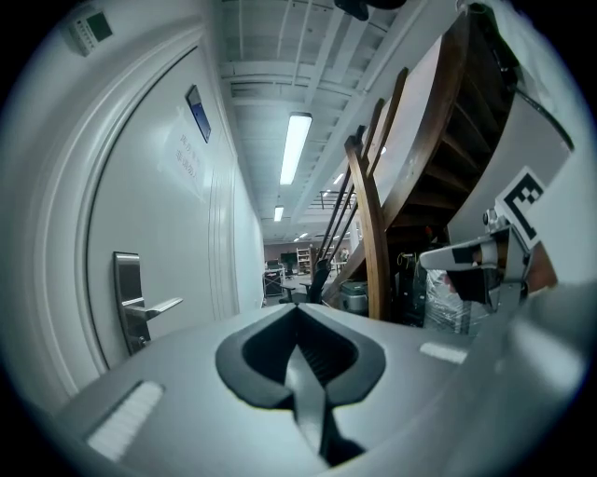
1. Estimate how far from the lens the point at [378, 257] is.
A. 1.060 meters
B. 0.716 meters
A. 1.060 meters
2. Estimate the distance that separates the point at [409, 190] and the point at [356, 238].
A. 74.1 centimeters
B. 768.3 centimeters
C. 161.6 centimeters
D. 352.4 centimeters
D. 352.4 centimeters
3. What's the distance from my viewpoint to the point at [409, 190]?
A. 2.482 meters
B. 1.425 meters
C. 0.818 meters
C. 0.818 meters
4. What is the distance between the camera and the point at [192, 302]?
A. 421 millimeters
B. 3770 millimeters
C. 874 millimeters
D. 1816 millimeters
A. 421 millimeters
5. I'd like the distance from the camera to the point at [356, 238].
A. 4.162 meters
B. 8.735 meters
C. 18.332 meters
A. 4.162 meters
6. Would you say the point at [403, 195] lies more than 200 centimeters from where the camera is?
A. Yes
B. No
B. No
